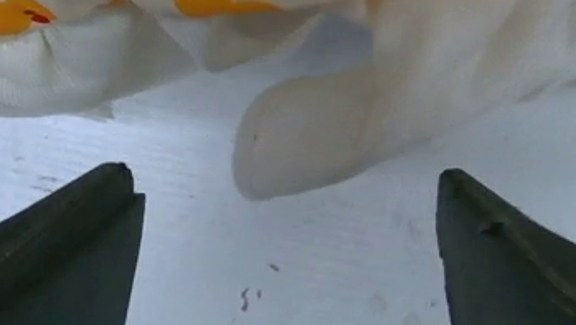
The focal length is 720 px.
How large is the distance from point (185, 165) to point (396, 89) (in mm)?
158

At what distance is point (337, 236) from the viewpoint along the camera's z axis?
0.860 feet

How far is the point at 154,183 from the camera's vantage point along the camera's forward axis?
10.19 inches

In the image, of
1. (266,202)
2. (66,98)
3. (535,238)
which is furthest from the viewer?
(266,202)

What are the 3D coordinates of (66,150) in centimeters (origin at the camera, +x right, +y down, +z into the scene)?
(-7.9, -0.5, 25.7)

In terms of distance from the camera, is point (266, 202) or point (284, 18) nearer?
point (284, 18)

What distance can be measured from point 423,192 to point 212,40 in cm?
15.6

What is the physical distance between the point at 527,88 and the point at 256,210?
15.8 cm

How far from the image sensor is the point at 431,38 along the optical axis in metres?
0.103

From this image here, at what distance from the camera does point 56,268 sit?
10.1cm

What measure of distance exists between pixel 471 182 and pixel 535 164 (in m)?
0.136

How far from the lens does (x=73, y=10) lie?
117mm

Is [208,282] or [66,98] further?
[208,282]

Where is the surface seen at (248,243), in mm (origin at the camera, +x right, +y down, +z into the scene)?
(-14, 29, 263)

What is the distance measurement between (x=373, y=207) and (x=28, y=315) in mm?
179

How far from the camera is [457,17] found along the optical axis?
10.2cm

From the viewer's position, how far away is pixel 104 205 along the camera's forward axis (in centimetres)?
12.1

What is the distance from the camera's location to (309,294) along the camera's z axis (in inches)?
10.51

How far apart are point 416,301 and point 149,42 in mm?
169

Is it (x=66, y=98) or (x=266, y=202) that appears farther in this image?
(x=266, y=202)

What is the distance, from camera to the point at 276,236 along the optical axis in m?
0.262

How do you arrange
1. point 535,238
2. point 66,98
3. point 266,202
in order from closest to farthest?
point 535,238 → point 66,98 → point 266,202

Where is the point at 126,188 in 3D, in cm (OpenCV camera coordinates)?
(-3.0, 0.5, 13.4)
